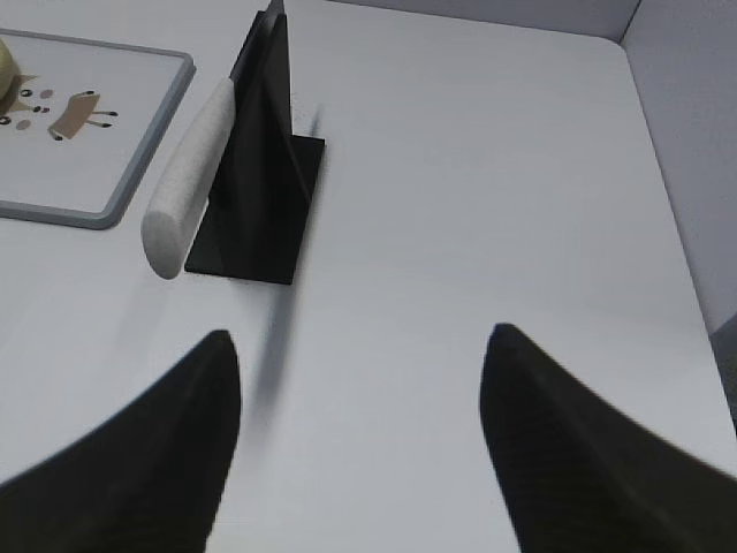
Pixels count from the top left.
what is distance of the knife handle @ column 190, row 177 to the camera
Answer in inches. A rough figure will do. About 11 inches.
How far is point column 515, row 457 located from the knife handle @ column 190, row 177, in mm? About 213 millimeters.
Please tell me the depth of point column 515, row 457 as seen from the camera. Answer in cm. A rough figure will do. About 10 centimeters.
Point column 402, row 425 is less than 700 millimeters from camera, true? Yep.
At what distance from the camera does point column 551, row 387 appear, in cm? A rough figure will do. About 9 centimeters.
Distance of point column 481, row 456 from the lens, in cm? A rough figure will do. About 35 centimeters.
